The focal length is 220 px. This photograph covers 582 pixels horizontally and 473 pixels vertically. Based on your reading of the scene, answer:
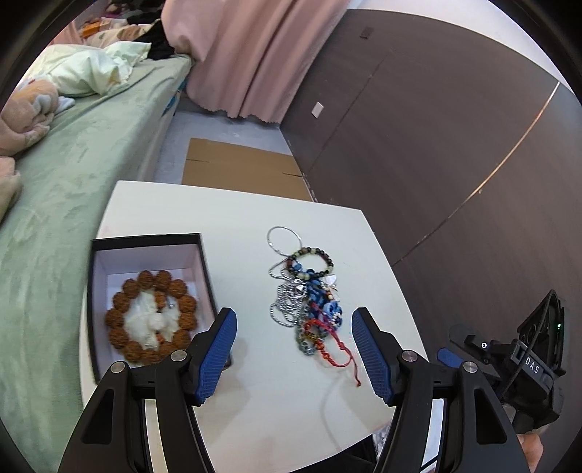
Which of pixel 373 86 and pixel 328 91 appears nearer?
pixel 373 86

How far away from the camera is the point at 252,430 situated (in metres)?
0.15

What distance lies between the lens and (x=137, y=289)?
0.17 meters

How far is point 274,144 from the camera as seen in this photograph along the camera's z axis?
1.39 metres

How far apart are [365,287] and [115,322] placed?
0.31 m

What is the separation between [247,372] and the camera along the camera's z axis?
18.7cm

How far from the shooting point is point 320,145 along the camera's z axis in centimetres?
113.5

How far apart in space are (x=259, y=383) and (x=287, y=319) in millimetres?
79

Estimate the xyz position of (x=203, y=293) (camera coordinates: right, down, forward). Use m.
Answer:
(-0.078, 0.035, 0.182)

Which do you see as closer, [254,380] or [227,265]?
[254,380]

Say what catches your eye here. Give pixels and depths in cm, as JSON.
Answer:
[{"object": "black gift box", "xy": [146, 291], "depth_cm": 17.6}, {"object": "white table", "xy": [298, 393], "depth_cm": 19.2}]

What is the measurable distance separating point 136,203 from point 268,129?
1.55 m

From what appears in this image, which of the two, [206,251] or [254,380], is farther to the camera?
[206,251]

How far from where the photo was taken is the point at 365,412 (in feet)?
0.66

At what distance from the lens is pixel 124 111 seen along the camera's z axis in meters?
0.33

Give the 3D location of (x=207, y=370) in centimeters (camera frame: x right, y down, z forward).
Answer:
(-3.3, 4.5, 7.3)

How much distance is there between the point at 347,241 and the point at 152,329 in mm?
305

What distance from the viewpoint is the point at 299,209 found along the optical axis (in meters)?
0.36
